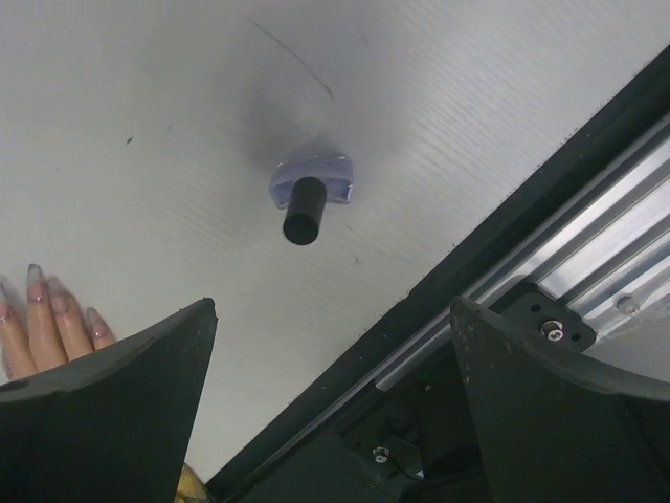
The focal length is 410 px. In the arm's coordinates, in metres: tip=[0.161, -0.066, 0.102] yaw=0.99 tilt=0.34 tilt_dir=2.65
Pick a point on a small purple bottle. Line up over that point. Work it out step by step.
Small purple bottle: at (308, 182)
Where the gripper would land: (339, 204)
Offset right in the image ≈ -0.012 m
Offset up in the image ≈ 0.028 m
Image right, in the arm's axes = (cos(yaw), sin(yaw)) = (cos(0.99), sin(0.99)) = (0.549, 0.836)
Image up, in the arm's axes = (-sin(yaw), cos(yaw)) = (-0.836, 0.549)
Move = offset right · image right + offset up · image up = -0.012 · (0.549, 0.836) + 0.028 · (-0.836, 0.549) = (-0.030, 0.005) m
Goal = tip + move = (0.161, -0.066) + (-0.030, 0.005) = (0.131, -0.061) m
Distance to move = √((-0.030)² + 0.005²) = 0.030 m
Lined up to begin with (within 0.02 m)? 0.030 ≥ 0.02, so no
